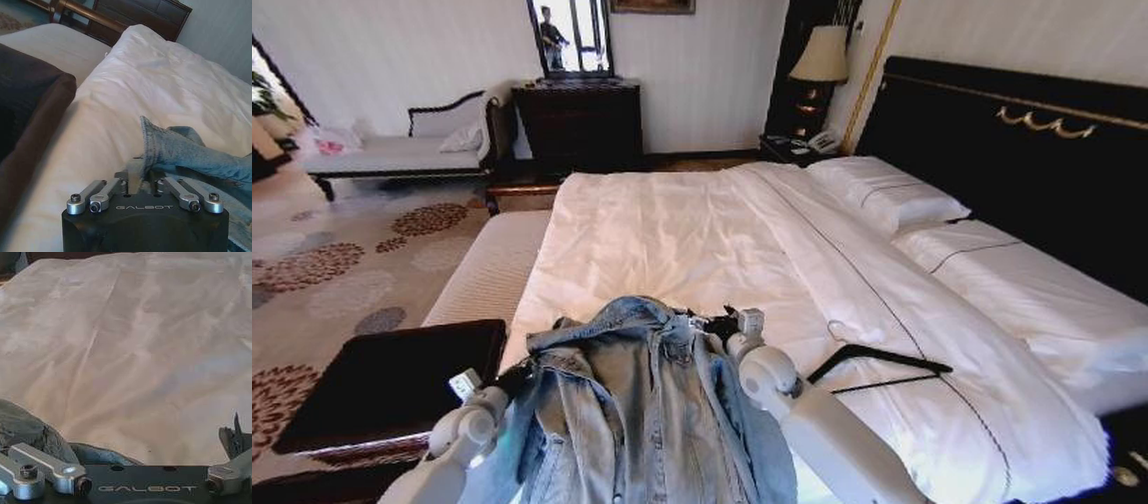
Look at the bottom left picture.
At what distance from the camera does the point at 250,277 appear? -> Close to 103.4 centimetres.
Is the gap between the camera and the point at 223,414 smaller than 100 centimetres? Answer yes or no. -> yes
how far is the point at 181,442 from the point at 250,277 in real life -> 73.4 centimetres or so.
